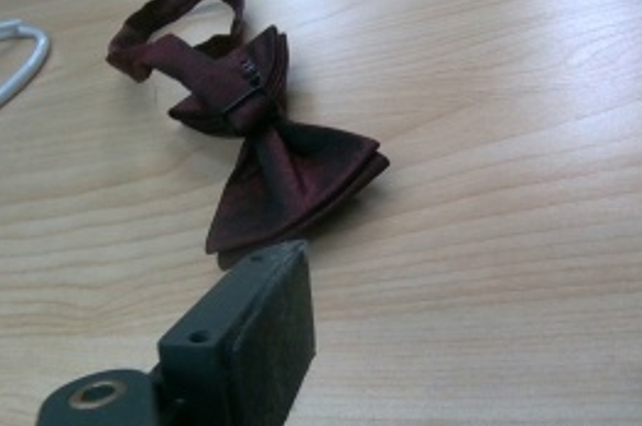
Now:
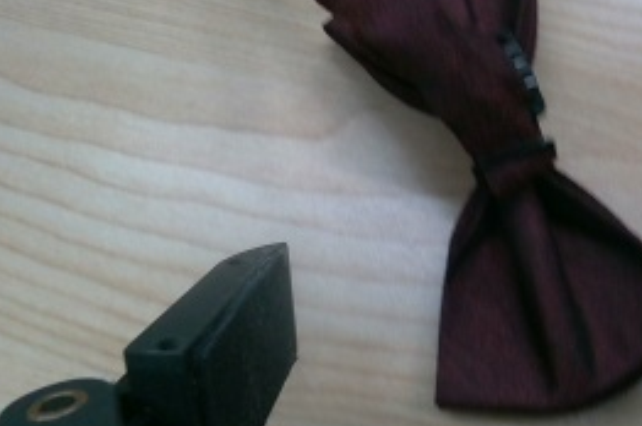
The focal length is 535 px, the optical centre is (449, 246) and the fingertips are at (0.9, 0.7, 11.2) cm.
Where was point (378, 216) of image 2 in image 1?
[199, 197]
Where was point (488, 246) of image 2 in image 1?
[249, 174]
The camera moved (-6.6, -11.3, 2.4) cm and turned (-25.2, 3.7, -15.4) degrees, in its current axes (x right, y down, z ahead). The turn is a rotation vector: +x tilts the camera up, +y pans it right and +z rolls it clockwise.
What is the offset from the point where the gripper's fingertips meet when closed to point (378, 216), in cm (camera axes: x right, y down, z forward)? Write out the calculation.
Same point in image 1: (199, 197)
Lens distortion: small
Corrected for the turn = (199, 197) rotated by (25.2, -3.7, 15.4) degrees = (166, -165)
Disparity in y = -165 - 216 = -381 px
Pixels from centre = -165 - 246 = -411 px
Depth = (focal length · move down - pixels from centre · move ahead) / disparity = (535 · (-11.3) - (-411) · 2.4) / (-381) = (-6045.5 - (-986.4)) / (-381) = -5059.1 / (-381) = 13.3 cm
Right of the camera = (x - centre x) · depth / focal length = (378 - 449) · 13.3 / 535 = -1.8 cm
Down from the camera = (y - centre y) · depth / focal length = (216 - 246) · 13.3 / 535 = -0.7 cm
Offset = (right, down, depth) - fingertips = (-1.8, -0.7, 13.3) - (0.9, 0.7, 11.2) = (-2.7, -1.4, 2.1) cm
Would the fingertips close on that exact spot? no
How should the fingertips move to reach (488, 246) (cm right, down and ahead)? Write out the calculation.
Same point in image 1: (249, 174)
Lens distortion: small
Corrected for the turn = (249, 174) rotated by (25.2, -3.7, 15.4) degrees = (231, -178)
Disparity in y = -178 - 246 = -424 px
Pixels from centre = -178 - 246 = -424 px
Depth = (focal length · move down - pixels from centre · move ahead) / disparity = (535 · (-11.3) - (-424) · 2.4) / (-424) = (-6045.5 - (-1017.6)) / (-424) = -5027.9 / (-424) = 11.9 cm
Right of the camera = (x - centre x) · depth / focal length = (488 - 449) · 11.9 / 535 = 0.9 cm
Down from the camera = (y - centre y) · depth / focal length = (246 - 246) · 11.9 / 535 = 0.0 cm
Offset = (right, down, depth) - fingertips = (0.9, 0.0, 11.9) - (0.9, 0.7, 11.2) = (0.0, -0.7, 0.7) cm
Would the fingertips close on that exact spot? maybe
